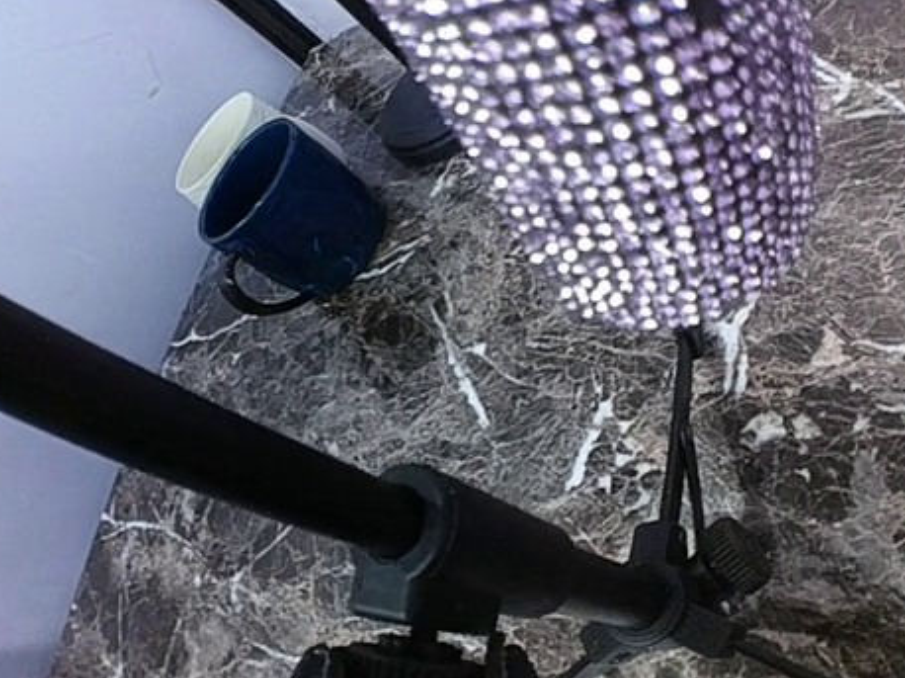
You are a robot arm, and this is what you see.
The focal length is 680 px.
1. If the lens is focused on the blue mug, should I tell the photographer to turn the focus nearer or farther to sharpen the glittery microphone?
nearer
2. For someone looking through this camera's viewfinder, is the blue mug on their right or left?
left
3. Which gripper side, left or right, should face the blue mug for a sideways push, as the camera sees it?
left
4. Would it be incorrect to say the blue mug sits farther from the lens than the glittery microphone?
no
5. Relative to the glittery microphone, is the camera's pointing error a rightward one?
no
